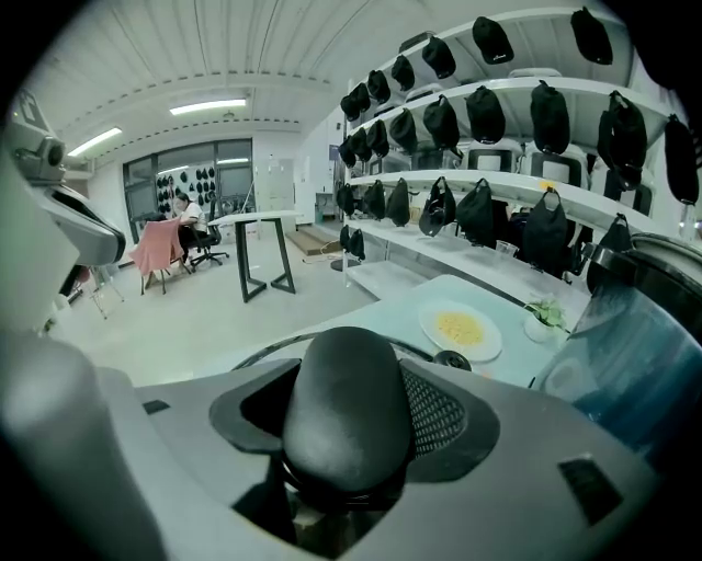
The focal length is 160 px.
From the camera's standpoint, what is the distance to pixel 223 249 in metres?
2.906

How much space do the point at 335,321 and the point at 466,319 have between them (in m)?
0.246

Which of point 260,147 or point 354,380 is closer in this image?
point 354,380

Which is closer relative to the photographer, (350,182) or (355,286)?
(350,182)

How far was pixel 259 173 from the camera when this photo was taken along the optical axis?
3.113 m

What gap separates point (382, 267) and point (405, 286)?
41.7 centimetres

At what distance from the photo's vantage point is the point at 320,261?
7.735 ft

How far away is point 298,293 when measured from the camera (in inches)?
62.49

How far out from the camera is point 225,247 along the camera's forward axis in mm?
3023

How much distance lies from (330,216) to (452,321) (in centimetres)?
455.6

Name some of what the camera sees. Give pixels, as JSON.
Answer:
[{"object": "cooker", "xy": [642, 339]}]

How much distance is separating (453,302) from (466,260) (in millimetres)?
519

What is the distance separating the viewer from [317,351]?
4.05 inches

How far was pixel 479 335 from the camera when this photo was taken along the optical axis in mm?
230

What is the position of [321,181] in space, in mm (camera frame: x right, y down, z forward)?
(-710, -2563, 3891)

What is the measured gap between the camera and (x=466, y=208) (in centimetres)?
52.4

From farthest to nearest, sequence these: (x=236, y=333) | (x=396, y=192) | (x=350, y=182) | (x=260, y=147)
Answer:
1. (x=260, y=147)
2. (x=350, y=182)
3. (x=236, y=333)
4. (x=396, y=192)

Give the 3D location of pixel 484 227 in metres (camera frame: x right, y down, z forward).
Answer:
(0.512, -0.200, 0.510)
